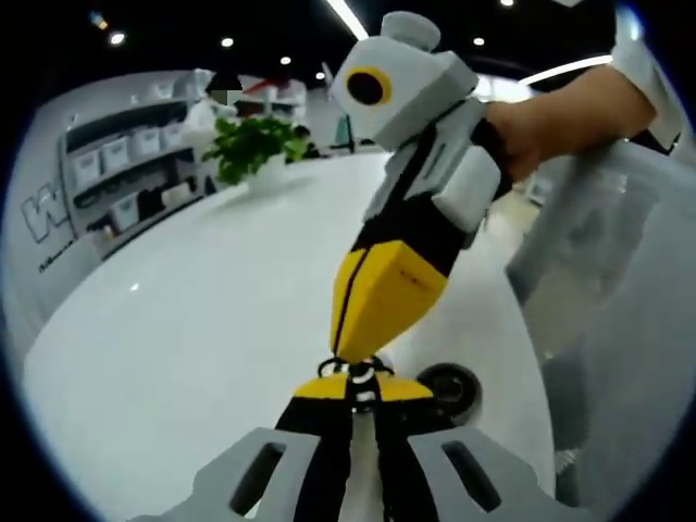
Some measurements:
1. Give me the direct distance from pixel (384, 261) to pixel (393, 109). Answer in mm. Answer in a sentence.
The actual distance between pixel (384, 261) and pixel (393, 109) is close to 87 mm.
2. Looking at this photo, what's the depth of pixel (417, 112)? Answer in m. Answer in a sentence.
The estimated depth of pixel (417, 112) from the camera is 0.098 m.
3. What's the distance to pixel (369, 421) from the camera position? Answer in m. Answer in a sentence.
The camera is separated from pixel (369, 421) by 0.114 m.
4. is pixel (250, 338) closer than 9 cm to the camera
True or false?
false
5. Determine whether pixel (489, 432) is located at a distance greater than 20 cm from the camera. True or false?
false
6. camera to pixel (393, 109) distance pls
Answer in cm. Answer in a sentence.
From the lens, pixel (393, 109) is about 10.1 cm away.
